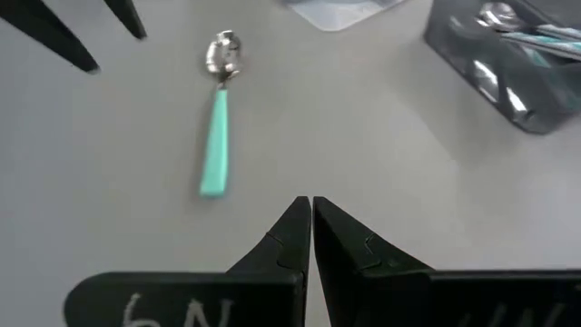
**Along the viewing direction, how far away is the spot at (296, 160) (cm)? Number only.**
25.7

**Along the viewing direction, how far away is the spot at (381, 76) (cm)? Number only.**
31.6

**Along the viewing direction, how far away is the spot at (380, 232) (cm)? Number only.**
22.3

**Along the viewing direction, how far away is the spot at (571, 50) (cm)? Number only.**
22.4

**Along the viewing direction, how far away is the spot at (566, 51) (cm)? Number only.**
22.6

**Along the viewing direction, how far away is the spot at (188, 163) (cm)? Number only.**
25.4

